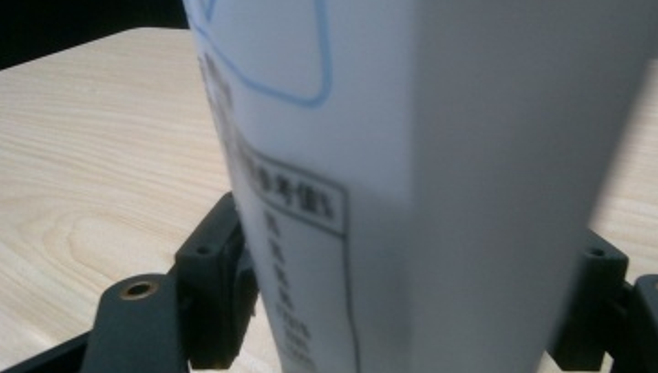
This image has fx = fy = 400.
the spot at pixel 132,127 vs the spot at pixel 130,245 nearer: the spot at pixel 130,245
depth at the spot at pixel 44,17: 82 centimetres
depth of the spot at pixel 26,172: 28 centimetres
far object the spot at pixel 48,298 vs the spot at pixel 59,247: the spot at pixel 59,247
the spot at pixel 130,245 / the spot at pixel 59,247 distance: 4 centimetres
